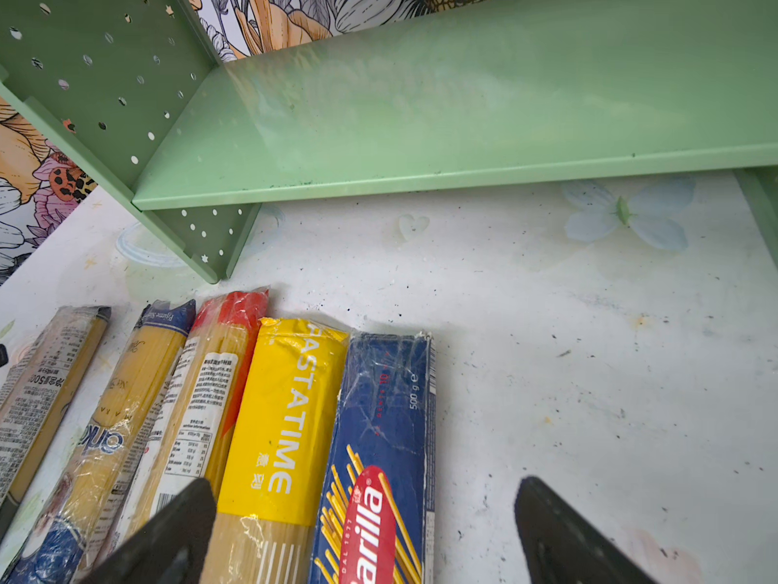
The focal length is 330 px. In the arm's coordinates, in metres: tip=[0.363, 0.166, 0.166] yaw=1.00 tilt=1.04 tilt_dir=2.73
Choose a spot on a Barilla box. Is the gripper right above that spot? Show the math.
Barilla box: at (375, 526)
Where the gripper would land: (416, 509)
Gap right in the image ≈ -0.024 m
Gap up in the image ≈ -0.007 m
Image right, in the arm's axes = (cos(yaw), sin(yaw)) = (cos(1.00), sin(1.00)) = (0.540, 0.841)
Image up, in the arm's axes = (-sin(yaw), cos(yaw)) = (-0.841, 0.540)
Move = gap right × image right + gap up × image up = -0.024 × (0.540, 0.841) + (-0.007) × (-0.841, 0.540) = (-0.007, -0.024) m
Target = tip + move = (0.363, 0.166) + (-0.007, -0.024) = (0.356, 0.142) m
Distance to move = √((-0.007)² + (-0.024)²) = 0.025 m
Lined up (within 0.02 m)? 0.025 ≥ 0.02, so no
